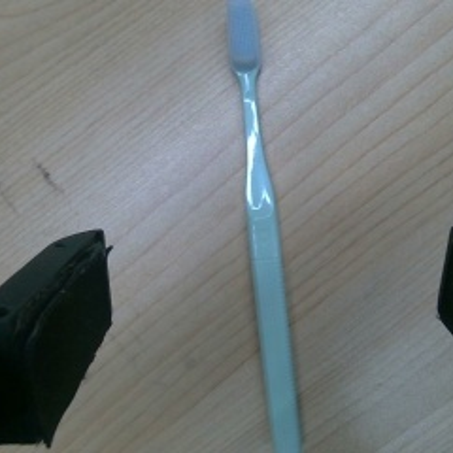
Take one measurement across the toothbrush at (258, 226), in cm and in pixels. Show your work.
Actual size ≈ 1.2 cm
Opposite edges: (248, 228), (278, 225)
Size in the image = sqrt((278 - 248)^2 + (228 - 225)^2) = 30 px
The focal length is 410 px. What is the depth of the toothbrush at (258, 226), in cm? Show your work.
Distance from the camera = focal length * actual size / size in the image = 410 * 1.2 / 30 = 16.4 cm
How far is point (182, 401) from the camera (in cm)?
18.1
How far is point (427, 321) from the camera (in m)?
0.170
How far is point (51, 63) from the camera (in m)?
0.172
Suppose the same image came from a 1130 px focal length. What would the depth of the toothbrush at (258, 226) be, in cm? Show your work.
Distance from the camera = focal length * actual size / size in the image = 1130 * 1.2 / 30 = 45.2 cm
